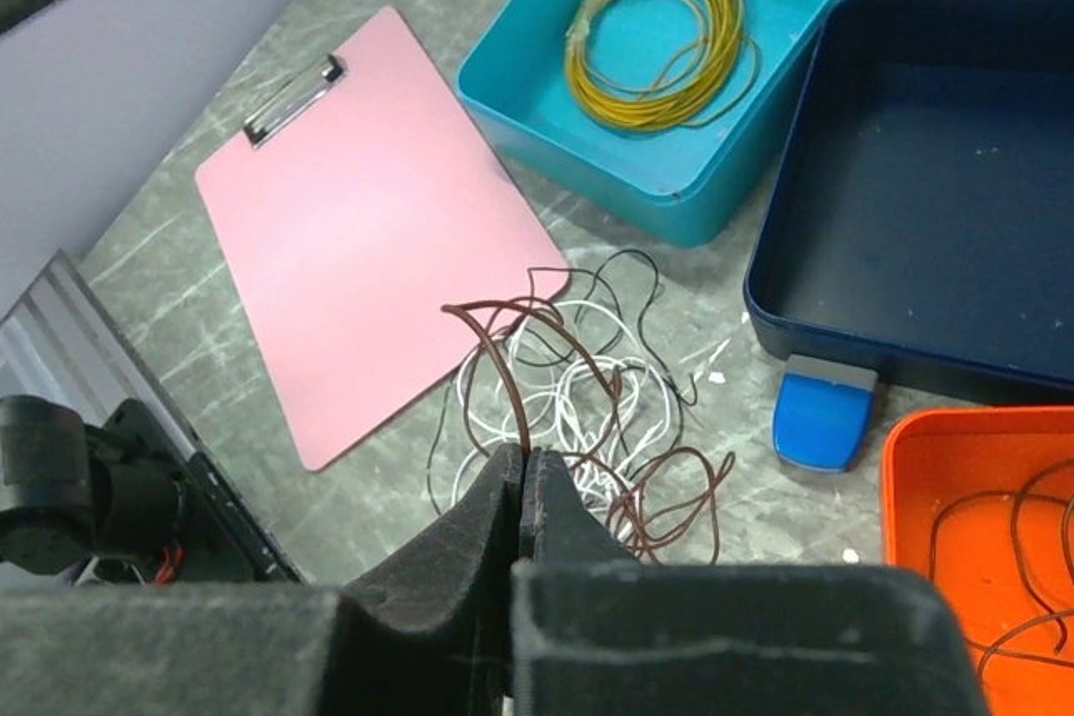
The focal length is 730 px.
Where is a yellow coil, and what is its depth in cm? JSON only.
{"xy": [662, 105], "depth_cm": 44.3}
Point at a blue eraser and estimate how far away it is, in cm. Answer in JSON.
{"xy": [829, 389], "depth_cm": 35.0}
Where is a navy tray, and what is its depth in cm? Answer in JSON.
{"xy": [996, 252], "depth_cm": 35.9}
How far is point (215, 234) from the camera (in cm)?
57.6
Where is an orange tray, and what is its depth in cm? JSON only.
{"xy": [961, 453], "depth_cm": 33.8}
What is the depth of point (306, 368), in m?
0.50
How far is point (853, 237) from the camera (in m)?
0.39
